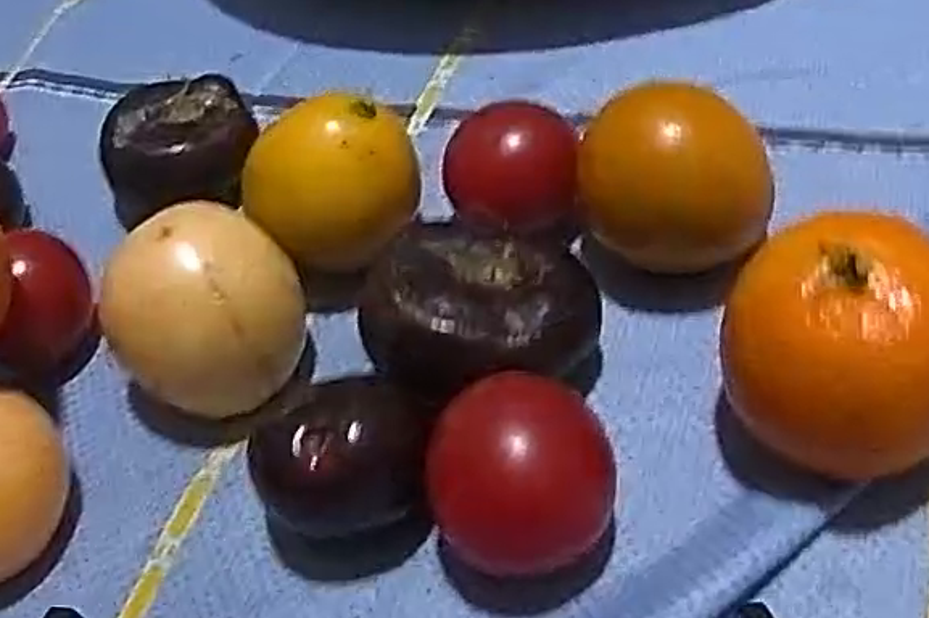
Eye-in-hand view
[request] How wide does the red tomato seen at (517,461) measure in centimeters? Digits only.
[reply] 2.9
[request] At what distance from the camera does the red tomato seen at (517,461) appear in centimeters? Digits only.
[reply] 14.5
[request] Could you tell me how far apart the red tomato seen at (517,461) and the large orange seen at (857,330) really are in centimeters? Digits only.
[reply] 5.4
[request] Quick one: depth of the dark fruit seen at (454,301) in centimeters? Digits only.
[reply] 17.4
